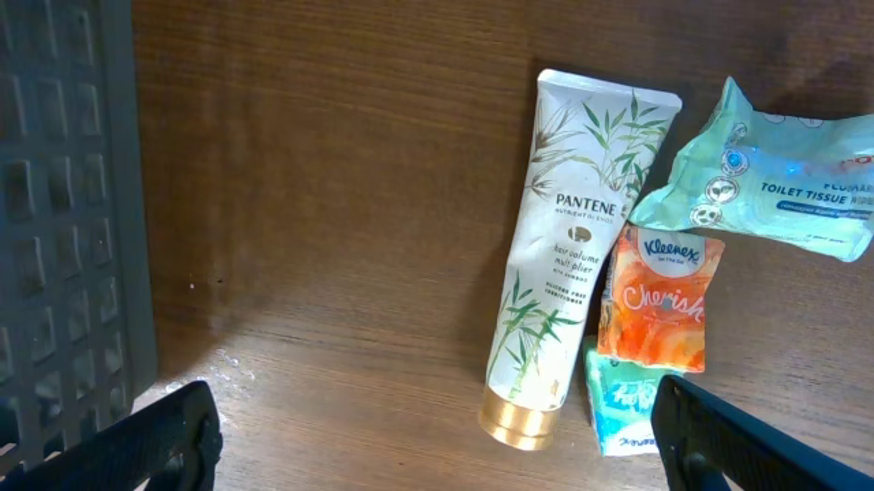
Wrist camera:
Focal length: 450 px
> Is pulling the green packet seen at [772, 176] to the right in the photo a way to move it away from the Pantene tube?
yes
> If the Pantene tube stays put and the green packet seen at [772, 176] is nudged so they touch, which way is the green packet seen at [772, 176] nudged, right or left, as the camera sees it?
left
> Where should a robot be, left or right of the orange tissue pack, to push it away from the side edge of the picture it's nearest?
right
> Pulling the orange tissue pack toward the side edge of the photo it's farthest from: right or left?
left
